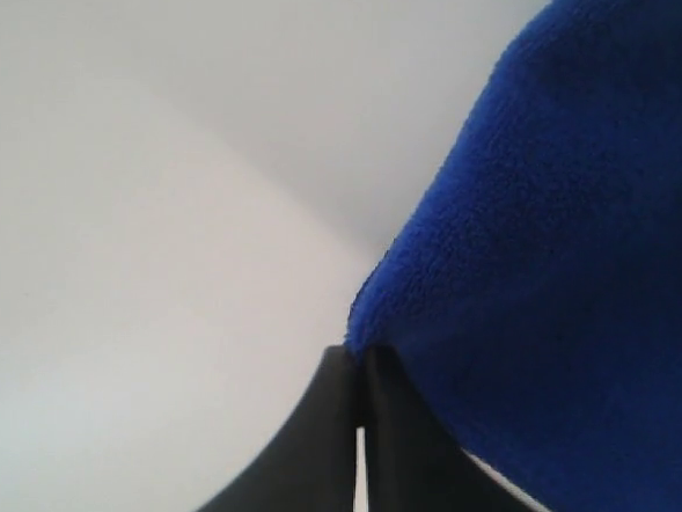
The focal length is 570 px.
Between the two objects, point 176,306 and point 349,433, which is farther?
point 176,306

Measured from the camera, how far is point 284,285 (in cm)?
22.6

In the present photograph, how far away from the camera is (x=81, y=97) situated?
27.4 cm

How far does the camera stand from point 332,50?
0.229m

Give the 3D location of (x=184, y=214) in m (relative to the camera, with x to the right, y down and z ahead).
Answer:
(-0.067, -0.018, 0.246)

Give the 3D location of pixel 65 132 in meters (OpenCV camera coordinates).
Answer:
(-0.131, -0.059, 0.274)

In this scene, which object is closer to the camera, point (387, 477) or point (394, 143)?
point (387, 477)

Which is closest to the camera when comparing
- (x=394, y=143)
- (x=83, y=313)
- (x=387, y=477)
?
(x=387, y=477)

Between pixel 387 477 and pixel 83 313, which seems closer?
pixel 387 477

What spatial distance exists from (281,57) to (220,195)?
63 millimetres

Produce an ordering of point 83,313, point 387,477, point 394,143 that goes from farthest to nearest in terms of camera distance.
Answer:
point 83,313 → point 394,143 → point 387,477

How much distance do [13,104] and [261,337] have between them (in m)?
0.181

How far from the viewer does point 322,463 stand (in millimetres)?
76

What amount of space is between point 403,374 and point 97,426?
0.192 metres

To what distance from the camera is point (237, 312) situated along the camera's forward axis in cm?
23.2

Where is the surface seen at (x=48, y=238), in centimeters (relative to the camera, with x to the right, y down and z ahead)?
(-13.6, -0.9, 27.0)

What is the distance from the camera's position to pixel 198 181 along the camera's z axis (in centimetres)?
24.5

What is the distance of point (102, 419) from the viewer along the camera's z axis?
24.8cm

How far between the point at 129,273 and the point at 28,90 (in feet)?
0.375

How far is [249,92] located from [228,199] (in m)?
0.047

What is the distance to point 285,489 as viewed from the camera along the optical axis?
0.070 m

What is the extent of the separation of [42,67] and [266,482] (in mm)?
282

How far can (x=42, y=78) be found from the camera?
0.284 metres
